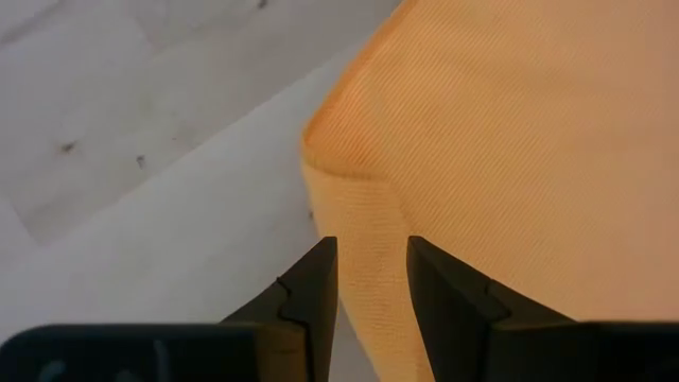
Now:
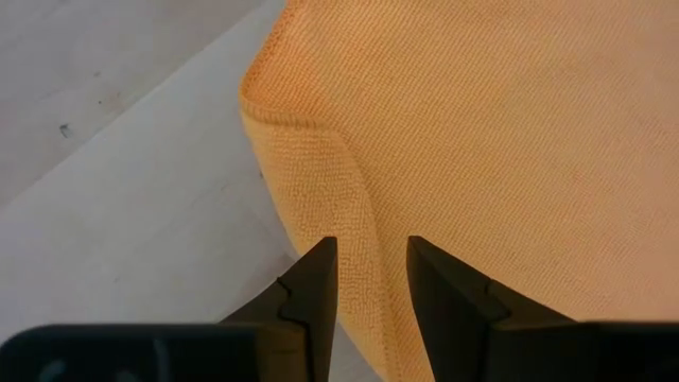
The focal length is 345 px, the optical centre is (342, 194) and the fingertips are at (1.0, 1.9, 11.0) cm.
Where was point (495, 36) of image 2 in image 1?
[544, 104]
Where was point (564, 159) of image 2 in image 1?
[596, 212]
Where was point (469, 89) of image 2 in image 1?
[513, 150]
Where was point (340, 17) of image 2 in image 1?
[398, 79]
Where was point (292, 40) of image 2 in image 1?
[351, 97]
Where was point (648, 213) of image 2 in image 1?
out of view
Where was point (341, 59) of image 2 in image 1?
[394, 117]
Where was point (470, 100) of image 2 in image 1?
[514, 160]
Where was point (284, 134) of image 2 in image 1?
[337, 178]
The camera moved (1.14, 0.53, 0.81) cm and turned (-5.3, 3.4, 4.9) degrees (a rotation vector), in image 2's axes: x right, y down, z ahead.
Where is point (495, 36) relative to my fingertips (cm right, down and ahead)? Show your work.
In image 1: (544, 104)
Lens distortion: small
With the camera's turn undone = (544, 104) rotated by (5.3, -3.4, -4.9) degrees = (513, 56)
Parallax in y = 56 - 36 = 20 px
Pixels from centre = 56 - 194 = -138 px
Depth = (focal length * move down - pixels from centre * move ahead) / parallax = (345 * 0.53 - (-138) * 0.81) / 20 = (182.85 - (-111.78)) / 20 = 294.63 / 20 = 14.7 cm
Right of the camera = (x - centre x) * depth / focal length = (495 - 342) * 14.7 / 345 = 6.5 cm
Down from the camera = (y - centre y) * depth / focal length = (36 - 194) * 14.7 / 345 = -6.7 cm
Offset = (right, down, depth) - fingertips = (6.5, -6.7, 14.7) - (1.0, 1.9, 11.0) = (5.5, -8.6, 3.7) cm
Between the fingers? no
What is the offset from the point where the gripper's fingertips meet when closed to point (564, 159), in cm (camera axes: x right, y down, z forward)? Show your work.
In image 1: (596, 212)
Lens distortion: small
With the camera's turn undone = (596, 212) rotated by (5.3, -3.4, -4.9) degrees = (566, 160)
Parallax in x = 566 - 564 = 2 px, too small to triangulate
Estimated depth: about 15.4 cm
Right of the camera: about 10.1 cm
Down from the camera: about -1.6 cm
Offset = (right, down, depth) - fingertips = (10.1, -1.6, 15.4) - (1.0, 1.9, 11.0) = (9.1, -3.5, 4.4) cm
Between the fingers? no
